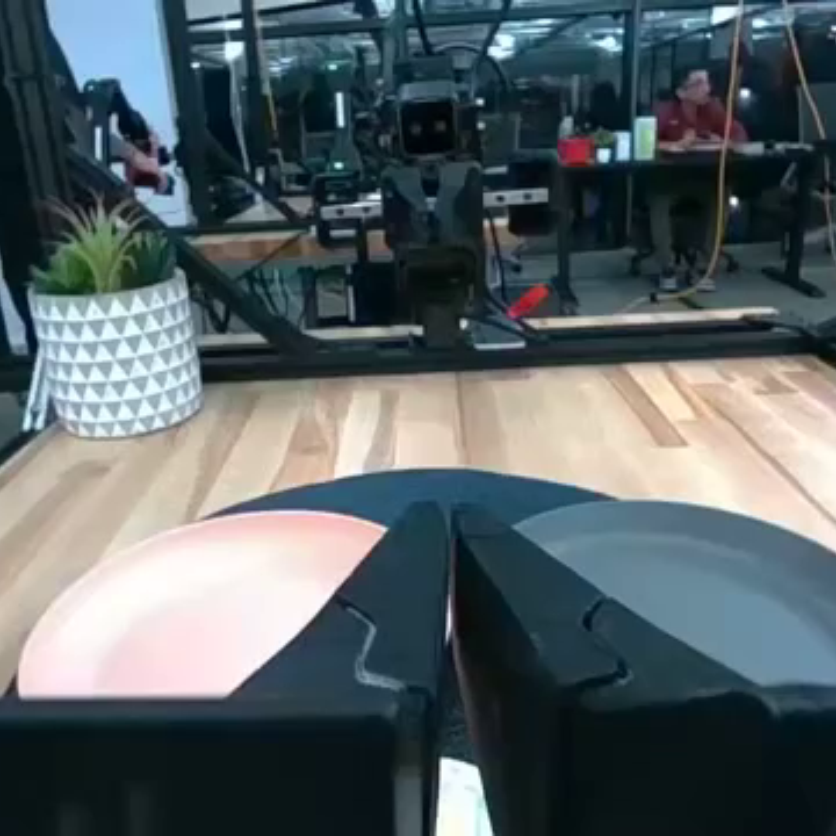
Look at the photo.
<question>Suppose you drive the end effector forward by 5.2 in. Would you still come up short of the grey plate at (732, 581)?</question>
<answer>yes</answer>
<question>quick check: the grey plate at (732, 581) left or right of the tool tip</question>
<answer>right</answer>
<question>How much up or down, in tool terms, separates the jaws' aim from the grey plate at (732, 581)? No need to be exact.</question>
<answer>down by 6 in</answer>
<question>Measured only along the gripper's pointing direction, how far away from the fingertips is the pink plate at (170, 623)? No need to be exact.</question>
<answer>approx. 9 in</answer>
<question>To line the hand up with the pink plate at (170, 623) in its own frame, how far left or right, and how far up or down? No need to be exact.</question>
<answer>left by 5 in, then down by 7 in</answer>
